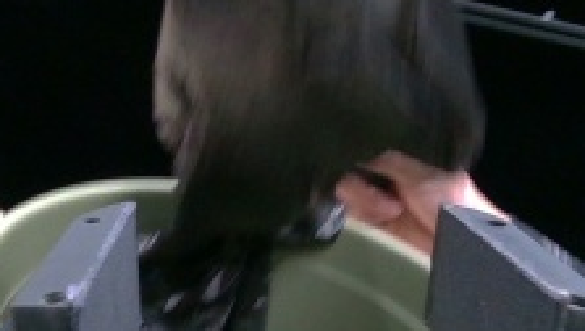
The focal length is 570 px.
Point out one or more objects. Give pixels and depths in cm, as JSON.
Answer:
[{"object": "bag", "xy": [310, 61], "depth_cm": 16.5}]

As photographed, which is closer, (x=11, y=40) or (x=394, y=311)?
(x=394, y=311)

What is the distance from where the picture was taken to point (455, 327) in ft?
0.34

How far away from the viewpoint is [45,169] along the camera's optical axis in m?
1.55

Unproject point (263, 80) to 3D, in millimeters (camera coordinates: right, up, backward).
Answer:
(-9, 25, -168)

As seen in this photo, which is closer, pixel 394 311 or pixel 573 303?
pixel 573 303

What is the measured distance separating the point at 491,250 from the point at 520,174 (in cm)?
133.3

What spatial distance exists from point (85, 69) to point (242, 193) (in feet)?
4.59

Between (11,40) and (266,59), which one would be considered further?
(11,40)

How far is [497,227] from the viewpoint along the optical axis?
0.323 ft

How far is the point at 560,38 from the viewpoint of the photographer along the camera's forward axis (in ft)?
3.82

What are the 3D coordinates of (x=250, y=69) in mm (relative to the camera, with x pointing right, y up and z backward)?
(-13, 28, -168)

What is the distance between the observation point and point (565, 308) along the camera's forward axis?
2.93 inches

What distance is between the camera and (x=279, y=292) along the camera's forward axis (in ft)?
1.01

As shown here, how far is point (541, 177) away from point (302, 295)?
1.16 meters

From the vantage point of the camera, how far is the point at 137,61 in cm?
142.7

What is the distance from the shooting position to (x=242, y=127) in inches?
6.81

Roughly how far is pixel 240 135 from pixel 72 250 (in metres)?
0.09
